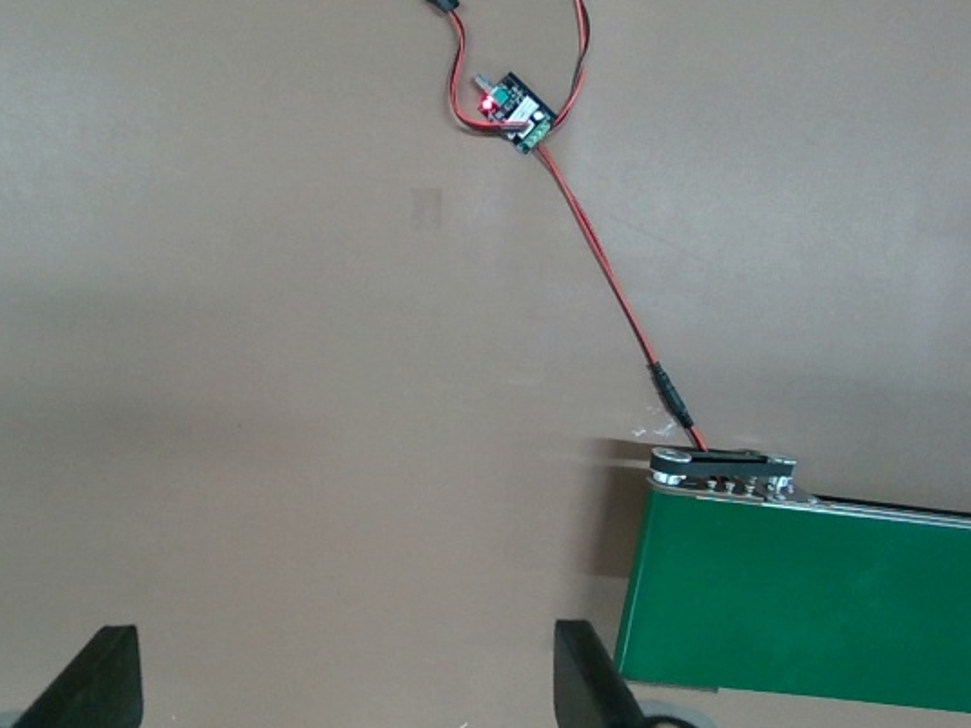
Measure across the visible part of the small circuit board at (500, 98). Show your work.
Physical span ≈ 6.5 cm
Endpoints: (477, 77), (543, 137)
Span in pixels = √((543 − 477)² + (137 − 77)²) = 89 px
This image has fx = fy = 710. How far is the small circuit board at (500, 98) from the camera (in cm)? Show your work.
Distance from the camera = focal length × physical span ÷ span in pixels = 710 × 6.5 ÷ 89 = 51.9 cm
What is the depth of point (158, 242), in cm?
52.6
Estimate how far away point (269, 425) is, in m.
0.56
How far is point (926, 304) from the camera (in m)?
0.55
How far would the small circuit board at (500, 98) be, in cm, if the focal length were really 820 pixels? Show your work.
Distance from the camera = focal length × physical span ÷ span in pixels = 820 × 6.5 ÷ 89 = 59.9 cm
